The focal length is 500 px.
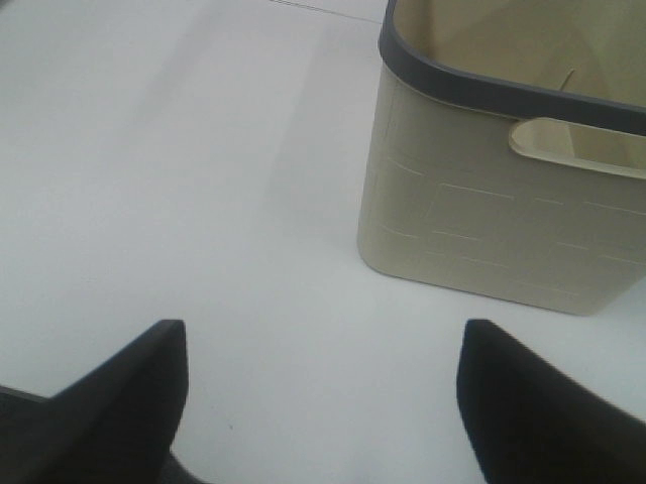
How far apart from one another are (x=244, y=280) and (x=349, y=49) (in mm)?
373

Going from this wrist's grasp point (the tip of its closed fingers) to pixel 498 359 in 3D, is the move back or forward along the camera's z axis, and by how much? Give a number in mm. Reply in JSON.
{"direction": "back", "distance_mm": 22}

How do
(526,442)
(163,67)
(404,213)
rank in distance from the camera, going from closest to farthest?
1. (526,442)
2. (404,213)
3. (163,67)

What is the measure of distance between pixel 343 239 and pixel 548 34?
0.261m

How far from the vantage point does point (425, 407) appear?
14.83 inches

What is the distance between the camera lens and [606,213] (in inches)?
12.36

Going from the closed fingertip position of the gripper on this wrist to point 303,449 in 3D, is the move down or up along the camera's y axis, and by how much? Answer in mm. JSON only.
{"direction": "down", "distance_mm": 124}

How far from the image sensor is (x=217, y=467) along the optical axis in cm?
33.8

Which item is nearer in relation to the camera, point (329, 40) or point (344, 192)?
point (344, 192)

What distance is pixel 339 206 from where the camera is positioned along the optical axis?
493mm

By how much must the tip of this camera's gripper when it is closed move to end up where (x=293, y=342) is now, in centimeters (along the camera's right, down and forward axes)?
(-2.4, 6.2, 27.8)

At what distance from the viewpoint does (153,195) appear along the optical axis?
478 mm

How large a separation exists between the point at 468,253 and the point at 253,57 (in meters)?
0.388

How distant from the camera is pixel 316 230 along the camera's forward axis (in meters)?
0.471

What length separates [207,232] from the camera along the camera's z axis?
45.8 cm

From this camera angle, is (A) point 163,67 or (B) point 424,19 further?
(A) point 163,67

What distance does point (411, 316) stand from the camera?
42.4 cm

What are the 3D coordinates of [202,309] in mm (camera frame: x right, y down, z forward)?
(-98, 68, 409)

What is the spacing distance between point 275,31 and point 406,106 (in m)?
0.444

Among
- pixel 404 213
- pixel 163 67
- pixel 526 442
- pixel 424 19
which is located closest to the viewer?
pixel 526 442

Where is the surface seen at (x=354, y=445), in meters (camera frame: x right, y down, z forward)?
(0.022, 0.154, 0.355)

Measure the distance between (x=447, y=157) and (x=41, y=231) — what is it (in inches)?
13.80

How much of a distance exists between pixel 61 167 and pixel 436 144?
373 millimetres

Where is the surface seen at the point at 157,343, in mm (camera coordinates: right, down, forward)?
(-33, 24, 102)

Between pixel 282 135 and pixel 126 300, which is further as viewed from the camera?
pixel 282 135

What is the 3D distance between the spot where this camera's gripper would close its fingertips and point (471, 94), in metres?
0.180

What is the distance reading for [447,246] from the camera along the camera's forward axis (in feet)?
1.249
